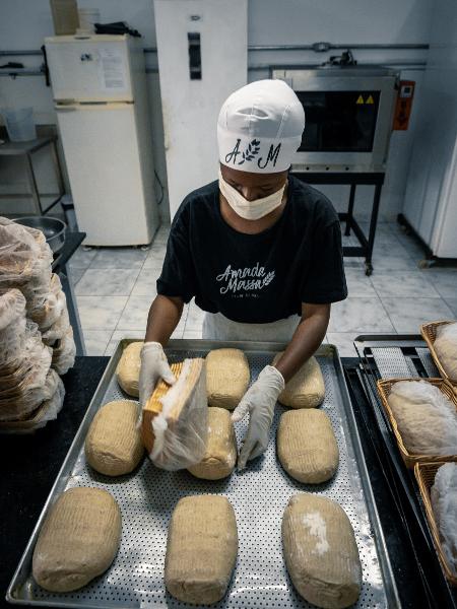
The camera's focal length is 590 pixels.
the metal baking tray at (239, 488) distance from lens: 110.4 cm
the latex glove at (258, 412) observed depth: 117.3 cm
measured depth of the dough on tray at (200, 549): 97.5 cm
